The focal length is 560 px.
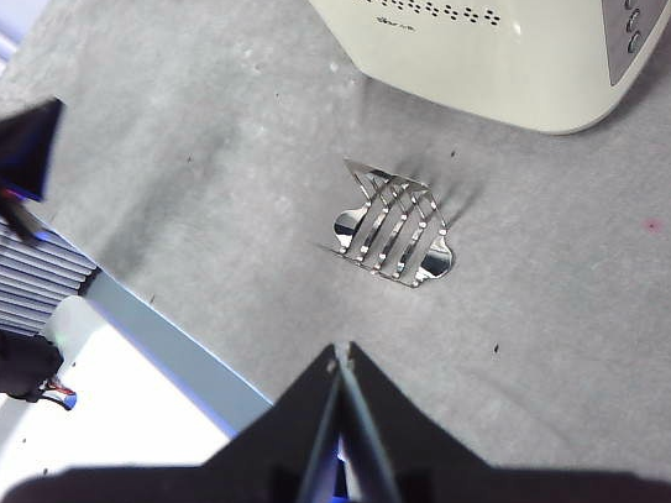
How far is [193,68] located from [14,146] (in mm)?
251

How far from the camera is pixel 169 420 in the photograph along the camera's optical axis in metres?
0.513

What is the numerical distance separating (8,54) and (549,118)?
4.495ft

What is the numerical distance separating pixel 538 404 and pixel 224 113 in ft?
1.424

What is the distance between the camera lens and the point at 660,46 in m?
0.409

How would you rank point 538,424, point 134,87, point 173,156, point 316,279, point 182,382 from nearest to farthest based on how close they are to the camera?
point 538,424 < point 316,279 < point 182,382 < point 173,156 < point 134,87

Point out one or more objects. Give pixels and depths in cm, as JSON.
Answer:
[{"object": "rack", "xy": [391, 220], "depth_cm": 46.9}]

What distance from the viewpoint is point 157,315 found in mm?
562

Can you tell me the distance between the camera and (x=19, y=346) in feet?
1.996

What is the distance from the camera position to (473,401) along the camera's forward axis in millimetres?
390

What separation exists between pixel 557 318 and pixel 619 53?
0.575 ft

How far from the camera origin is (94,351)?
1.946 feet

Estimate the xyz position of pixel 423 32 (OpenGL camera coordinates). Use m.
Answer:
(0.057, 0.143, -0.364)

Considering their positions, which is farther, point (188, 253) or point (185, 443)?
point (188, 253)

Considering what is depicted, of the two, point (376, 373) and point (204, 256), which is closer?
point (376, 373)

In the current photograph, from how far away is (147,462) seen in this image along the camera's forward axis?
50.8 centimetres

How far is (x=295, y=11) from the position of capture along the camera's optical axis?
61.1cm

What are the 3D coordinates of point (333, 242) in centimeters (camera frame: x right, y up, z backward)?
(-0.2, 0.8, -49.0)
